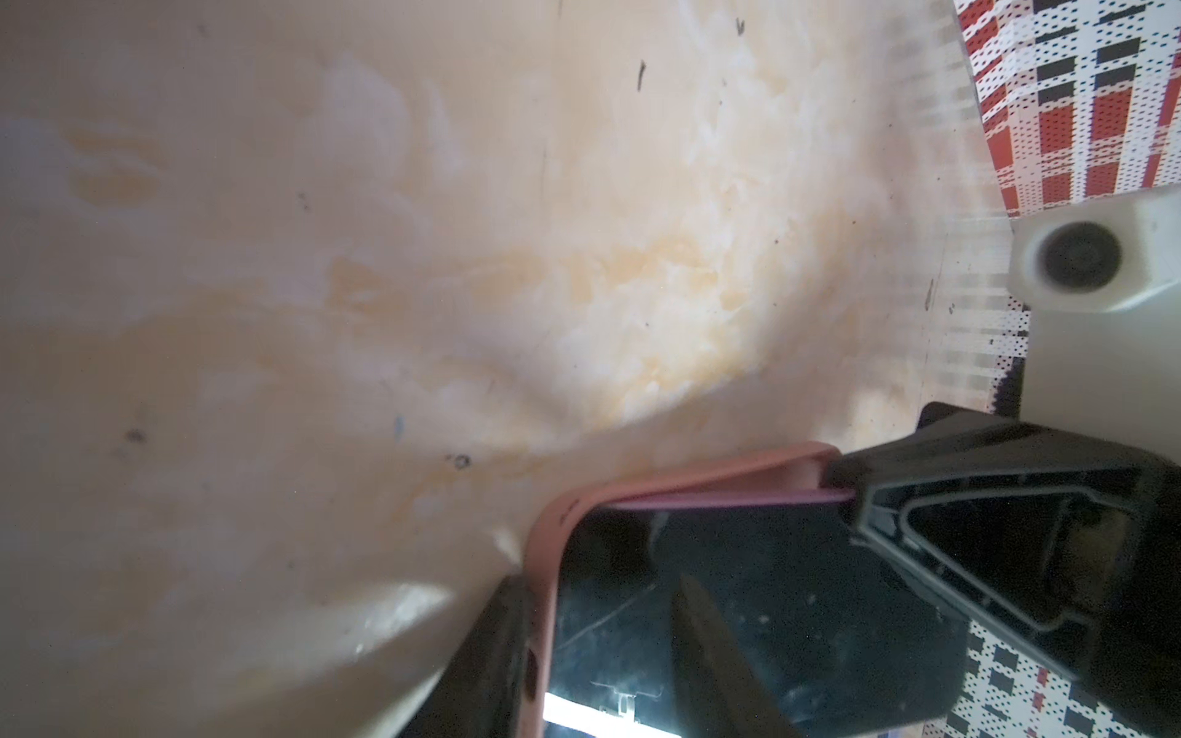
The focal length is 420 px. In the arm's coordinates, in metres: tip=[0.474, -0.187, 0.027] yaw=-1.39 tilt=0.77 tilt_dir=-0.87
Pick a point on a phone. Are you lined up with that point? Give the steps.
Phone: at (601, 595)
Where the gripper would land, going straight down: (586, 599)
Offset right in the image ≈ 0.004 m
Offset up in the image ≈ -0.001 m
Image right, in the arm's axes = (cos(yaw), sin(yaw)) = (cos(-1.39), sin(-1.39)) = (0.180, -0.984)
Image up, in the arm's axes = (-sin(yaw), cos(yaw)) = (0.984, 0.180)
Move = offset right * image right + offset up * image up = 0.004 * (0.180, -0.984) + (-0.001) * (0.984, 0.180) = (0.000, -0.004) m
Target = tip + move = (0.474, -0.187) + (0.000, -0.004) = (0.474, -0.191) m
Distance to move = sqrt(0.000^2 + (-0.004)^2) = 0.004 m
Lined up (within 0.02 m)? 0.004 < 0.02, so yes
